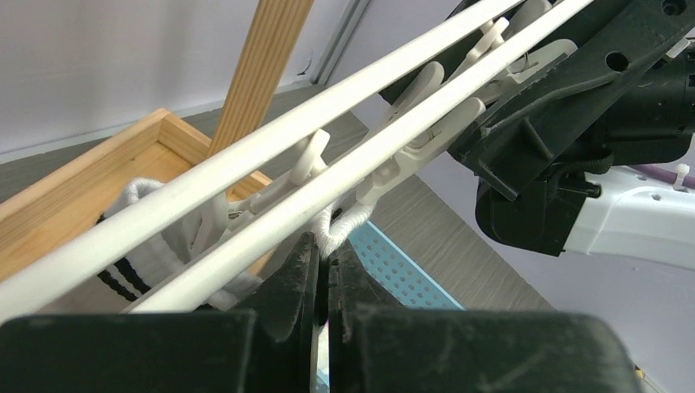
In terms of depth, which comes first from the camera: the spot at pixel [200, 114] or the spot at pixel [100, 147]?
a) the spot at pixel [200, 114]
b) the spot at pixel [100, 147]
b

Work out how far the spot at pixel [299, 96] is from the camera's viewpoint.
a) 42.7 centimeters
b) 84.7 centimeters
b

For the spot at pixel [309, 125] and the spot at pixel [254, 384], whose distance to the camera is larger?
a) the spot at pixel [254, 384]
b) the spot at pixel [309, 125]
b

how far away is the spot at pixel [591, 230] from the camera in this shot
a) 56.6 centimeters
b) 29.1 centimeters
b

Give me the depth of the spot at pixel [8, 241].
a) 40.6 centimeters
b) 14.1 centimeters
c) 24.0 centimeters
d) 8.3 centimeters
a

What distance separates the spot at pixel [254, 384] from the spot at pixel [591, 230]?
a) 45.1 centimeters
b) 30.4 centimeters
b

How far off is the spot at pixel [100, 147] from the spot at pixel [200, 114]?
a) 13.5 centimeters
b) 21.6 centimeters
b

